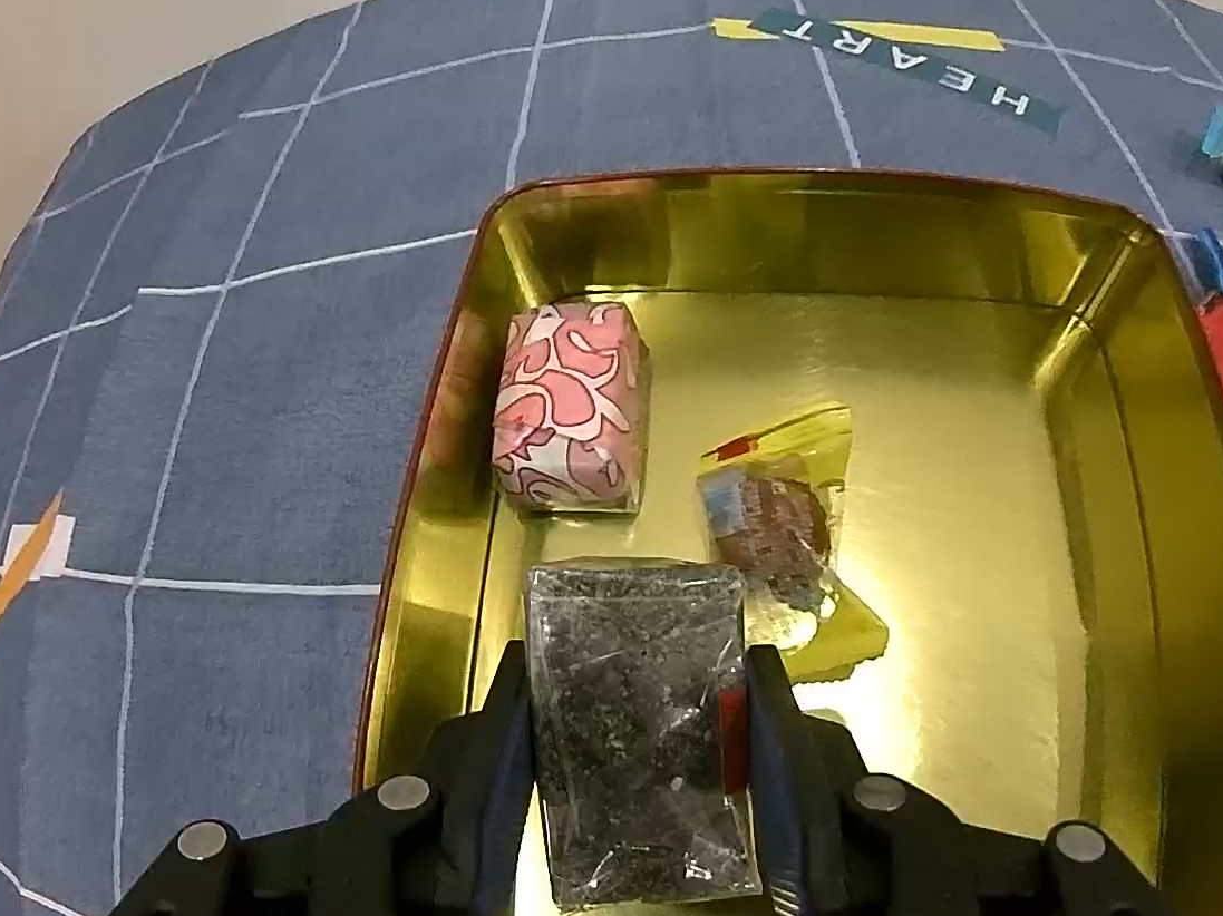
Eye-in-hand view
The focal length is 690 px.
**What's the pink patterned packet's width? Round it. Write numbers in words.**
four centimetres

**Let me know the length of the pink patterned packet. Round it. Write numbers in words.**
five centimetres

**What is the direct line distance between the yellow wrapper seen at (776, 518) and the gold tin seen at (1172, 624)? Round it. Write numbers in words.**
eleven centimetres

